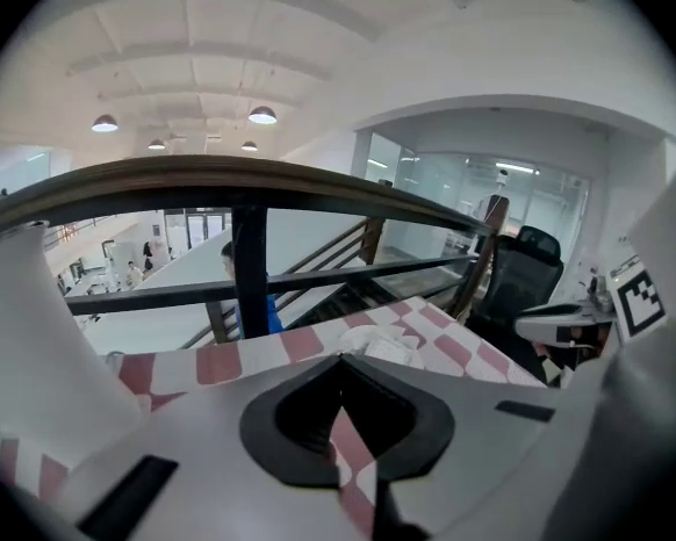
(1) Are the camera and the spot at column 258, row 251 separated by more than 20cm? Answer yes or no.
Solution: Yes
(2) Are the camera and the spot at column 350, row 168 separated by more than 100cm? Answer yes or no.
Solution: Yes
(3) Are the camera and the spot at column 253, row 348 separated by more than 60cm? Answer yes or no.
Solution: No
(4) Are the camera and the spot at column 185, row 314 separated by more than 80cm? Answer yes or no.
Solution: Yes
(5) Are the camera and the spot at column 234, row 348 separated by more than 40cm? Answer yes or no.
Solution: No
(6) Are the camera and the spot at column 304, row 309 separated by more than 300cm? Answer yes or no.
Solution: No
